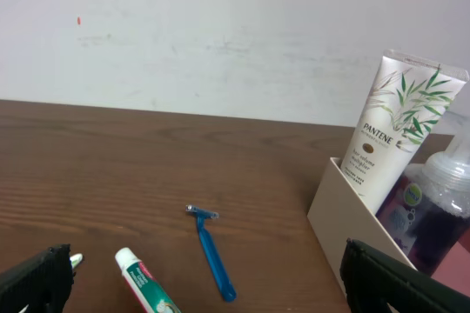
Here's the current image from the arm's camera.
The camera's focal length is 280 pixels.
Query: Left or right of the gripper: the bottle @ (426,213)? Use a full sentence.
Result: In the photo, the bottle @ (426,213) is found to the right of the gripper.
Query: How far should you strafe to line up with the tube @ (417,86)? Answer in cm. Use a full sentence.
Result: Measured left/right from the fingertips, the tube @ (417,86) sits 18.0cm to the right.
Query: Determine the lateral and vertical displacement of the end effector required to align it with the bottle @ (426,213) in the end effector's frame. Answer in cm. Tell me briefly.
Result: Move the gripper 20.7cm to the right and 8.7cm down.
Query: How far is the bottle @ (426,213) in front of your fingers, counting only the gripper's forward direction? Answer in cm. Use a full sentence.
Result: The remaining forward travel before the fingers are even with the bottle @ (426,213) is 13.7cm.
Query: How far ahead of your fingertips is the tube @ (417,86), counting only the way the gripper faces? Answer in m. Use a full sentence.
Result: The along-axis distance from the fingertips to the tube @ (417,86) works out to 0.165m.
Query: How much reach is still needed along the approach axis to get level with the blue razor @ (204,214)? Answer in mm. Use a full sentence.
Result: The remaining forward travel before the fingers are even with the blue razor @ (204,214) is 214mm.
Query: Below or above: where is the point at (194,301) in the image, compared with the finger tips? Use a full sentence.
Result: In the image, the point at (194,301) is below the finger tips.
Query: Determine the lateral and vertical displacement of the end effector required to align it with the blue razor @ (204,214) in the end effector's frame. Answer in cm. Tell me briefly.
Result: Move 0.3cm to the right and 14.7cm down.
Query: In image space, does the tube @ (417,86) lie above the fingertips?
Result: Yes.
